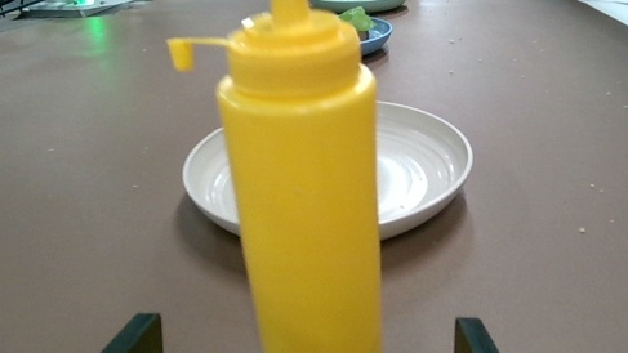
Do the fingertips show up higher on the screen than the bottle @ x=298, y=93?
no
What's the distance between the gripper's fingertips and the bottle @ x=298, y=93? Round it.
8 centimetres
